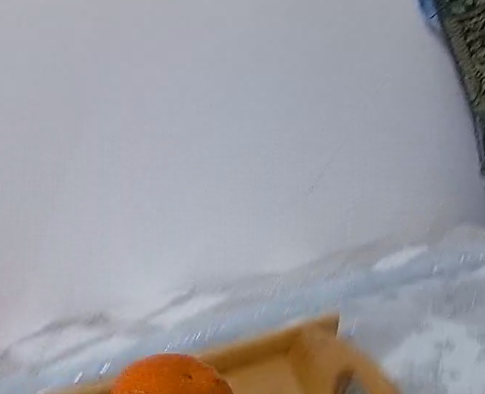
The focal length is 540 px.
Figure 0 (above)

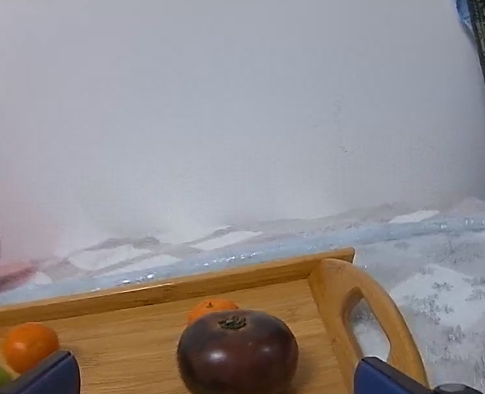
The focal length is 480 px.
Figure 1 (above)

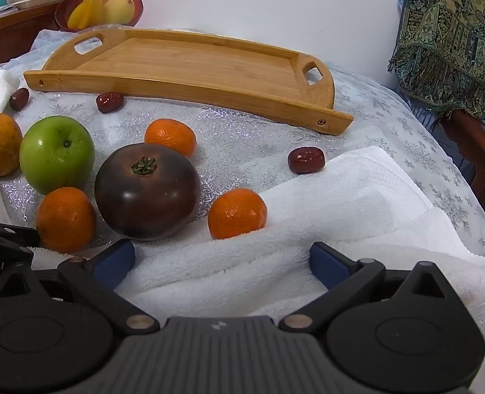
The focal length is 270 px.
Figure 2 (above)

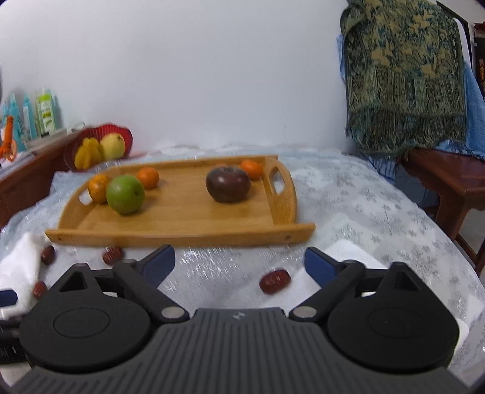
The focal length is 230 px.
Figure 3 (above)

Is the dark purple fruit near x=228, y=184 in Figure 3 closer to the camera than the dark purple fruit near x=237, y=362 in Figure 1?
no
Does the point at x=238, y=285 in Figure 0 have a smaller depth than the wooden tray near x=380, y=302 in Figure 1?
no
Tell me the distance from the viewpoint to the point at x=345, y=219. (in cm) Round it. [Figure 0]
69 cm
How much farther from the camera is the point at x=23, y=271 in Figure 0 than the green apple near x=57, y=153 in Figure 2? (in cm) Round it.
52 cm
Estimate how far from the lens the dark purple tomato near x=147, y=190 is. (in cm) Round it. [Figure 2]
14 cm
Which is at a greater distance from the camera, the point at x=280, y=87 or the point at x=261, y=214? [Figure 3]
the point at x=280, y=87
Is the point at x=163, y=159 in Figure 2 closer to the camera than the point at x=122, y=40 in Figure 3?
yes
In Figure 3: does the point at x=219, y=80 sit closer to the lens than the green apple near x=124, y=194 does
no
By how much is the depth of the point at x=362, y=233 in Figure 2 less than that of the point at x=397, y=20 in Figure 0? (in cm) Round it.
48 cm
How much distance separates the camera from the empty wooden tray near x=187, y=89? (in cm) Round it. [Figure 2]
24 cm
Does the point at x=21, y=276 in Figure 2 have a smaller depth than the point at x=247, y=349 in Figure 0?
yes
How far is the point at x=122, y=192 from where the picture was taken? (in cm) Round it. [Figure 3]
29 cm
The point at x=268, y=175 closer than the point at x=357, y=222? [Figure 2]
no
